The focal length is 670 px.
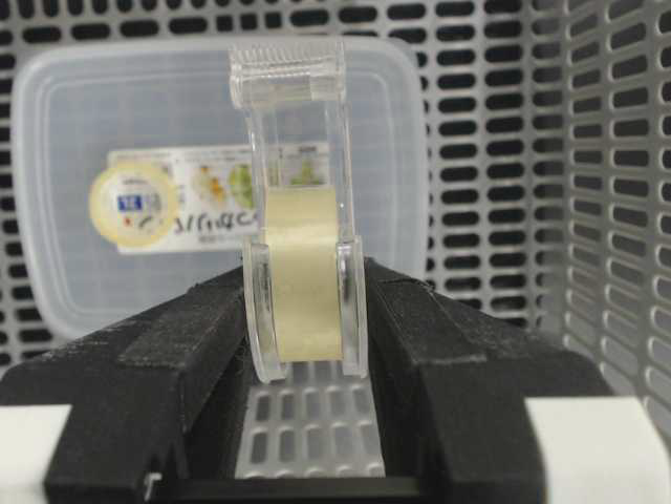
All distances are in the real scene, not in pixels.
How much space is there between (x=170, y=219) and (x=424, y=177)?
0.130 meters

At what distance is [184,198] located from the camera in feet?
1.107

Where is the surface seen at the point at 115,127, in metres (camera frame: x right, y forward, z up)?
(-0.104, 0.333, 0.060)

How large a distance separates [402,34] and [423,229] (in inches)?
5.59

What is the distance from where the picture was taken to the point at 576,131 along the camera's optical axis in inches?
15.76

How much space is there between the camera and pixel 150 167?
0.329 metres

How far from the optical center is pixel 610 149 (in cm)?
36.0

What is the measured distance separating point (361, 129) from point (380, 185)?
0.098ft

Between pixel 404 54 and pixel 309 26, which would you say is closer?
pixel 404 54

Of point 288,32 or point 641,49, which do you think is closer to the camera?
point 641,49

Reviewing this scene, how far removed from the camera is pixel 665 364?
0.336 m

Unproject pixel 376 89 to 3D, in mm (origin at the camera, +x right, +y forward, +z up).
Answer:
(27, 335, 79)

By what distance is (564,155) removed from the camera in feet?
1.341

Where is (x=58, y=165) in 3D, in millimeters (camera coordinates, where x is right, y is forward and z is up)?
(-133, 334, 41)

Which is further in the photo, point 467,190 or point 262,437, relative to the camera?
point 467,190

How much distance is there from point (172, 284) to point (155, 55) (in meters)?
0.115

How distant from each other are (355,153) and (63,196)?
15.0cm

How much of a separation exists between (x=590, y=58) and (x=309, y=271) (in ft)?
0.978

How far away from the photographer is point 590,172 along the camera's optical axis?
38.4 cm

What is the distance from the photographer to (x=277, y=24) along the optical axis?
0.410 m

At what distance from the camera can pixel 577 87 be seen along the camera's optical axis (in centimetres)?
39.3
